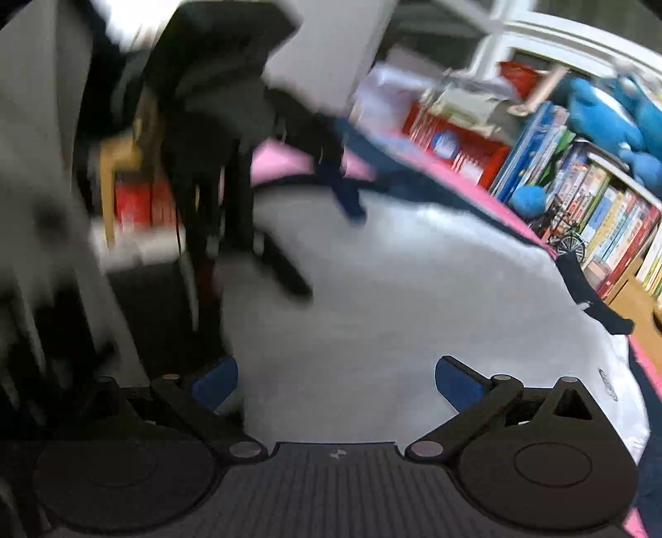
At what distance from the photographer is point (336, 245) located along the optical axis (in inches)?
9.23

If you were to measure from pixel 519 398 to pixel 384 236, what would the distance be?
8.10 inches

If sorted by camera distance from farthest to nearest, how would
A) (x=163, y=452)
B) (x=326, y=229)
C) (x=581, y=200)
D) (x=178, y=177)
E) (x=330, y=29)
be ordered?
1. (x=330, y=29)
2. (x=581, y=200)
3. (x=326, y=229)
4. (x=178, y=177)
5. (x=163, y=452)

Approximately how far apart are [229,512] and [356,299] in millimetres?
165

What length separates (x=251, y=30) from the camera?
13.4 centimetres

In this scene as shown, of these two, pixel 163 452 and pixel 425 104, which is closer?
pixel 163 452

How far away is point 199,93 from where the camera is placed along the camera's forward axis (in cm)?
14.5

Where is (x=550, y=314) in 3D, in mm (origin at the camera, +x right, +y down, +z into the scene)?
(233, 33, 286)

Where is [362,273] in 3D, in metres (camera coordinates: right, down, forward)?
(0.017, -0.008, 0.219)

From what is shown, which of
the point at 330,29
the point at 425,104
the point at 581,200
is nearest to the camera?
the point at 581,200

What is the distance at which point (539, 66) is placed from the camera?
62.4cm

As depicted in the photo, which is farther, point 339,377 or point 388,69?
point 388,69

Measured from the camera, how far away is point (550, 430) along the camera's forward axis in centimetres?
5.3

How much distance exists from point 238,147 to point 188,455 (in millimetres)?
170

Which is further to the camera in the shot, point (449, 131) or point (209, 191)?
point (449, 131)

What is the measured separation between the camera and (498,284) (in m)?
0.282

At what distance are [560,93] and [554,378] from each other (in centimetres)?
65.0

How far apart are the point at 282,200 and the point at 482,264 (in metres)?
0.208

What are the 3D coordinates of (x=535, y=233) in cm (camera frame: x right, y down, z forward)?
(43.3, -11.2, 58.2)

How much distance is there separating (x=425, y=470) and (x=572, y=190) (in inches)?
27.61

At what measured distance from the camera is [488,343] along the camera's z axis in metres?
0.206

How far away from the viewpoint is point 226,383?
0.106 metres

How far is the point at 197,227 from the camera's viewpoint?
0.480 ft
